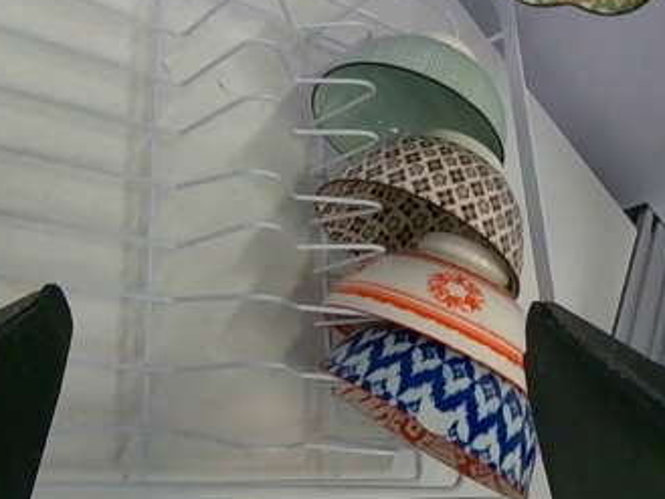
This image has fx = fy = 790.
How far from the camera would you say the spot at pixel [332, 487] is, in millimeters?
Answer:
434mm
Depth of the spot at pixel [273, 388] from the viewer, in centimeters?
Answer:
42.9cm
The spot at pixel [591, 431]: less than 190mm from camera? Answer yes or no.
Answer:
yes
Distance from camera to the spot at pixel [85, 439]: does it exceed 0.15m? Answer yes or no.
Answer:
yes
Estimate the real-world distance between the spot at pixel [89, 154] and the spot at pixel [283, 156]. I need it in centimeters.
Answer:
12.6cm
